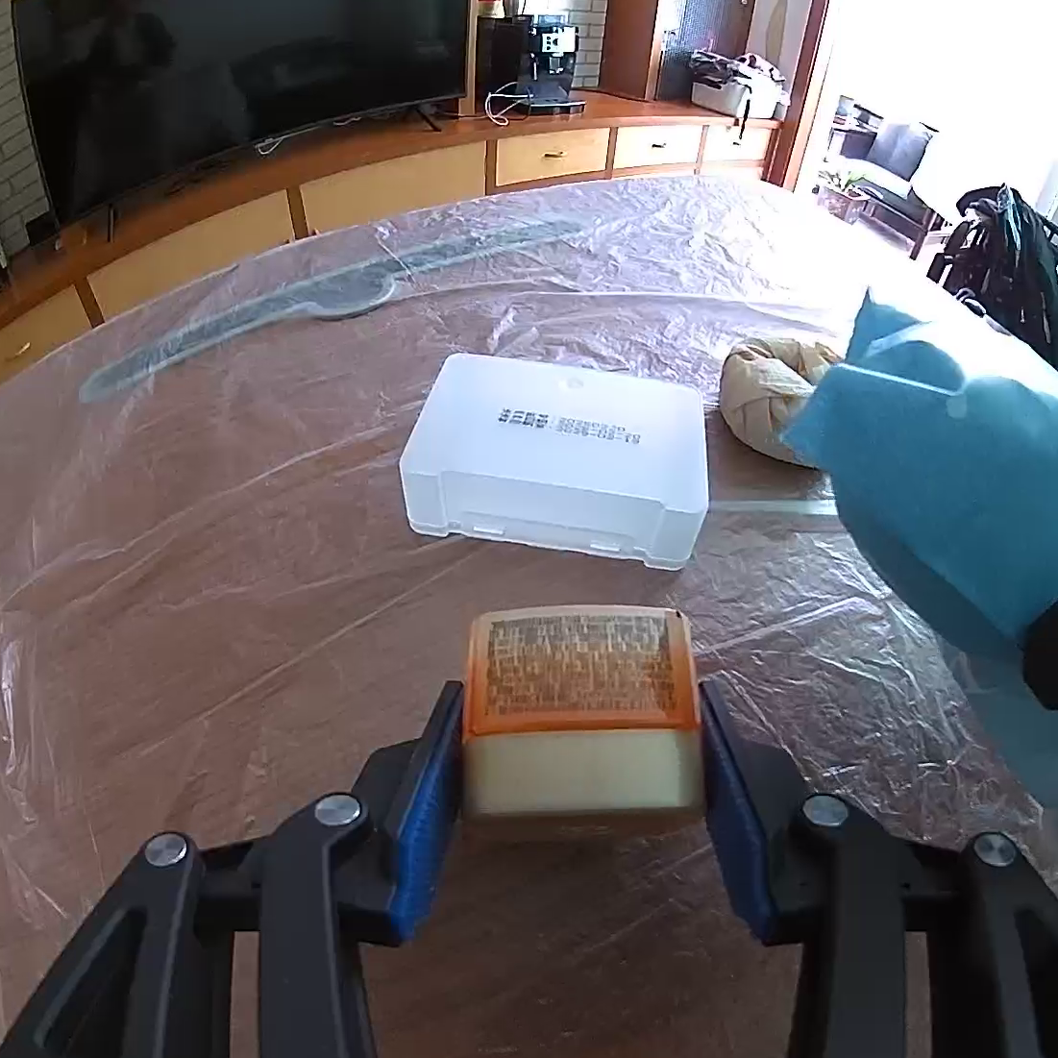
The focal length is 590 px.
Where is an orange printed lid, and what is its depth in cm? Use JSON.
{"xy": [580, 691], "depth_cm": 9.5}
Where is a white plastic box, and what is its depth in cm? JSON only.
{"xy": [559, 456], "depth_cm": 15.0}
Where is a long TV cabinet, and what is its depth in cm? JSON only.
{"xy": [390, 191], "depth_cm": 129.1}
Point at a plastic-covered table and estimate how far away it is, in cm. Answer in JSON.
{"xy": [102, 605], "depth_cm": 13.6}
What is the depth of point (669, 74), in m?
1.702
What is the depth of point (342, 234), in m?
0.269
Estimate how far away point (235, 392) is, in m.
0.191
